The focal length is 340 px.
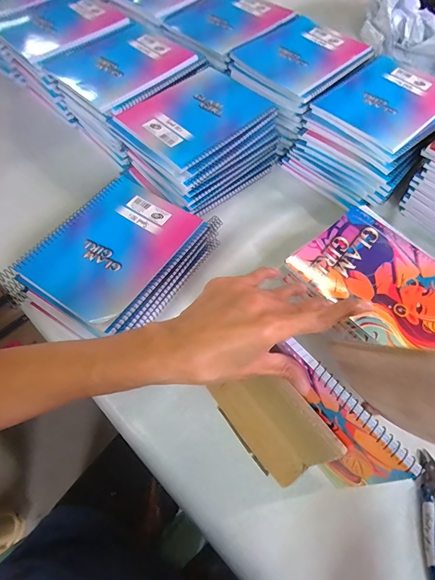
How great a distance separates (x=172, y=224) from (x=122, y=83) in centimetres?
26.8

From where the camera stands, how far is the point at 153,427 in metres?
0.390

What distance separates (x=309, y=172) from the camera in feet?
1.908

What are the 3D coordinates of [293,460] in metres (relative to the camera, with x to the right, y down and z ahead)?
(0.082, 0.184, 0.370)

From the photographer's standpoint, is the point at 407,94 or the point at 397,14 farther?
the point at 397,14

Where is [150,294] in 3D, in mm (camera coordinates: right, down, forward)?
(-82, 5, 420)

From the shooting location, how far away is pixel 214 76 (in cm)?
55.7

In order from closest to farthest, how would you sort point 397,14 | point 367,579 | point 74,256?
point 367,579
point 74,256
point 397,14

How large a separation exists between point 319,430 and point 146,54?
2.025 ft

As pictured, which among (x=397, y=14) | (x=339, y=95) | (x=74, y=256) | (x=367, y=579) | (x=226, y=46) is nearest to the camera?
(x=367, y=579)

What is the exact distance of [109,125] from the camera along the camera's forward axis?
0.519 meters

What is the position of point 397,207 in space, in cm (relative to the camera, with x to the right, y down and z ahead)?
(29.6, -13.5, 56.3)

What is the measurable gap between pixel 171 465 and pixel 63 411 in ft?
3.330

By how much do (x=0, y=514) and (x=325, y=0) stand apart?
5.557ft

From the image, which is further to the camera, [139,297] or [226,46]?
[226,46]

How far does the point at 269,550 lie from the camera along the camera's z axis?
1.111ft

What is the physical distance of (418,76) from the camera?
55.8 centimetres

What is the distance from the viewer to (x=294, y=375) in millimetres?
276

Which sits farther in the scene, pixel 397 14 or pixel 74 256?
pixel 397 14

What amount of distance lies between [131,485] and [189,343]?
1.246 feet

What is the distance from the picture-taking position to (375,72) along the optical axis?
564mm

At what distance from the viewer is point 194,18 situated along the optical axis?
0.633 m

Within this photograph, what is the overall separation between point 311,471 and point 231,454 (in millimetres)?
88
